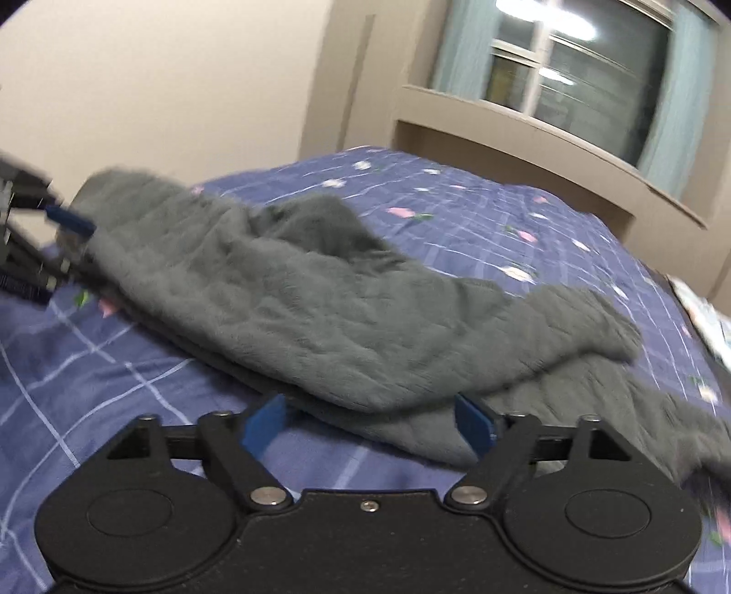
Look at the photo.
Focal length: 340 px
Operator: Give me the range from the camera to the spot at 529,286.
1) 21 cm
2) 88 cm
3) 43 cm
Robot: 3
Operator: I'm trying to figure out if the spot at 531,439 or the spot at 375,243 is closer to the camera. Which?
1) the spot at 375,243
2) the spot at 531,439
Robot: 2
Operator: What depth does the camera see the spot at 652,188 at?
1) 81 cm
2) 56 cm
3) 119 cm
Robot: 3
Operator: Work out how far the spot at 556,242 is from the camera's viewpoint.
1) 65 cm
2) 34 cm
3) 122 cm
Robot: 1
